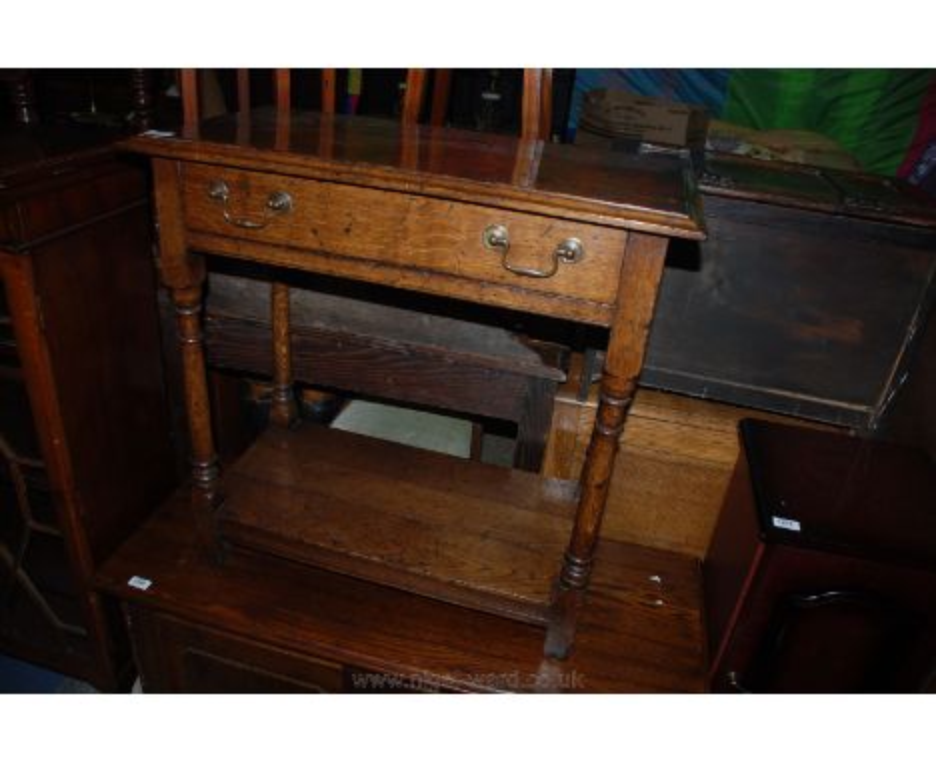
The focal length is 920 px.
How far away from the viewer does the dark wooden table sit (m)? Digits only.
1.30
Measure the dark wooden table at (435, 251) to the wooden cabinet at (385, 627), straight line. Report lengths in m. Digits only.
0.71
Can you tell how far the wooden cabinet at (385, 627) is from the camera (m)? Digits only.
1.64
